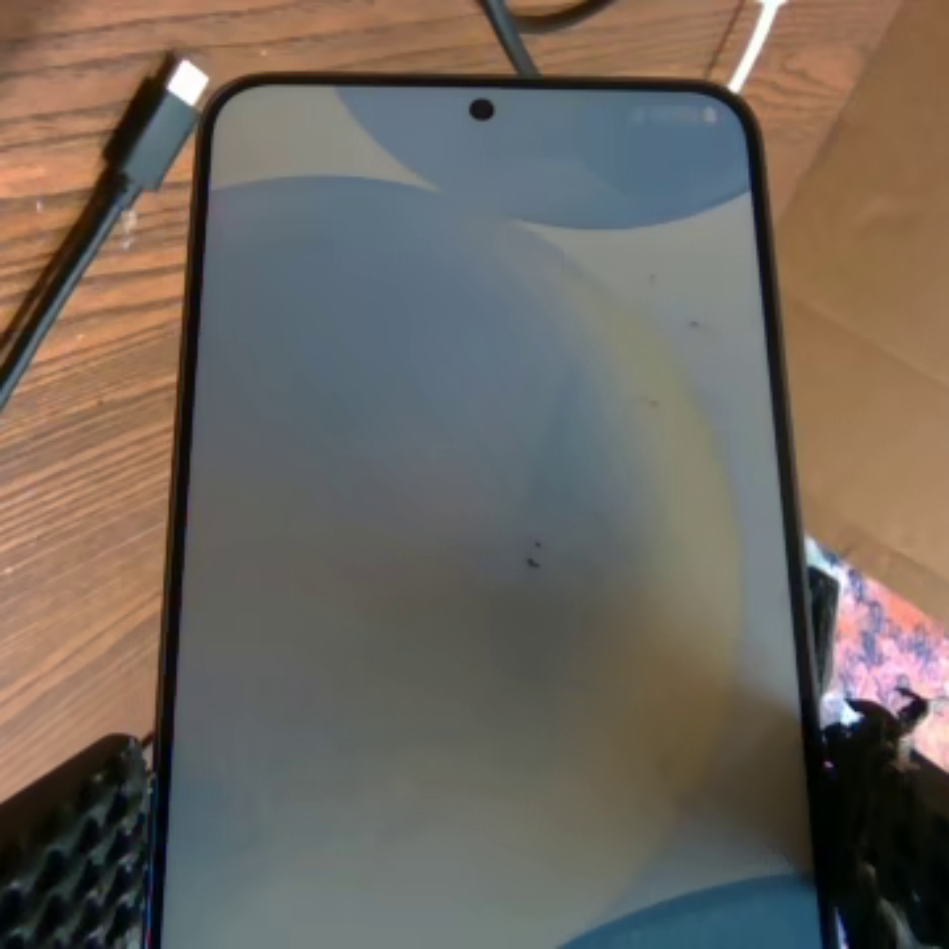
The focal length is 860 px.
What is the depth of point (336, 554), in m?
0.09
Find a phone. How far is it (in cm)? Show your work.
Location: (491, 702)
Endpoints: (175, 511), (794, 511)
Apparent span = 794 − 175 = 619 px
True span ≈ 6.8 cm
Distance = focal length × true span ÷ apparent span = 860 × 6.8 ÷ 619 = 9.4 cm
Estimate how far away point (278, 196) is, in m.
0.10
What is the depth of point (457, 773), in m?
0.09
